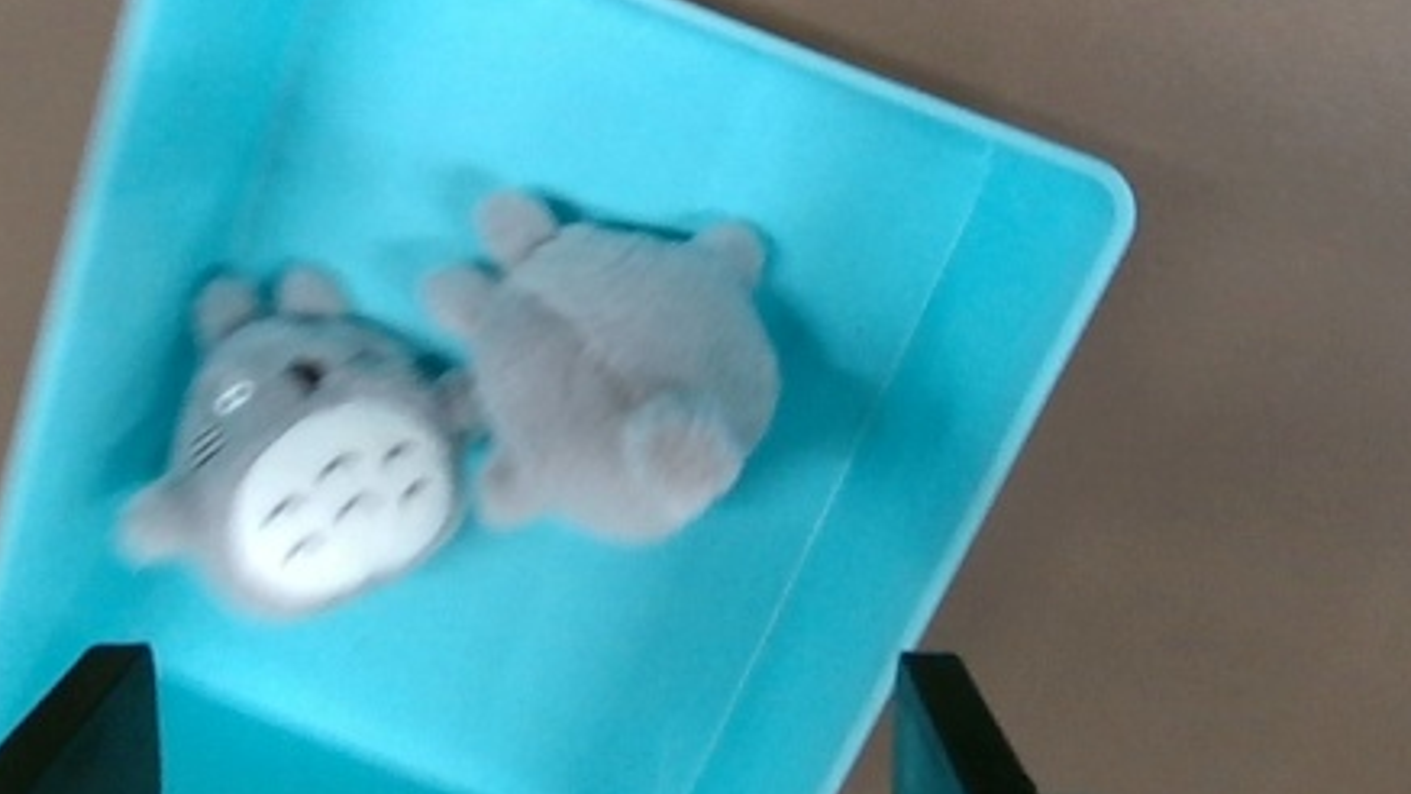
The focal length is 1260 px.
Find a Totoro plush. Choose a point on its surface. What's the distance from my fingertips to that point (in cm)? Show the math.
Where the fingertips would meet: at (526, 722), depth ≈ 16.4 cm
Totoro plush: at (295, 479), depth ≈ 36.7 cm
Ahead = object depth - fingertip depth = 36.7 - 16.4 = 20.3 cm
Right of the fingertips ≈ -8.0 cm
Down from the fingertips ≈ 0.5 cm
Total distance = sqrt(ahead^2 + right^2 + down^2) = sqrt(20.3^2 + (-8.0)^2 + 0.5^2) = 21.8 cm
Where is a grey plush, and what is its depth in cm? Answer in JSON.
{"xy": [615, 385], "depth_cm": 35.0}
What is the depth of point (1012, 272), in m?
0.346
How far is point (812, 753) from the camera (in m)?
0.360
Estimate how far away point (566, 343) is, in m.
0.360
